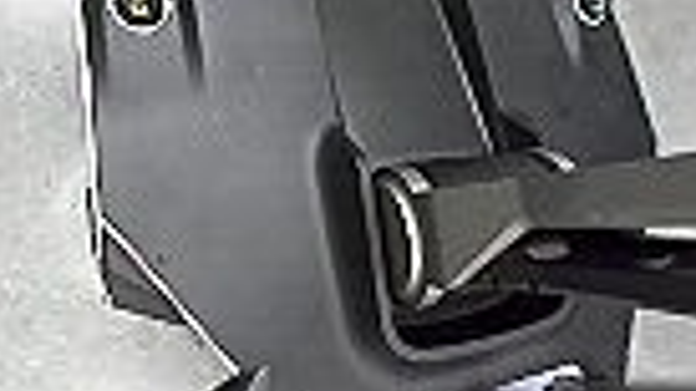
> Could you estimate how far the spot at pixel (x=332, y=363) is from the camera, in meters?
0.41 m
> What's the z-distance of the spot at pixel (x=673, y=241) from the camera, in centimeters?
28 cm
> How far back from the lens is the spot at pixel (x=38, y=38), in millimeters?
649 mm
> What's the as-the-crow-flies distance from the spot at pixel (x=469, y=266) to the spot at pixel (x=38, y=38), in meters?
0.68 m
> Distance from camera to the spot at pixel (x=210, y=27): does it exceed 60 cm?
no
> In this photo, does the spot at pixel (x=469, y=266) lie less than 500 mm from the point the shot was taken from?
yes
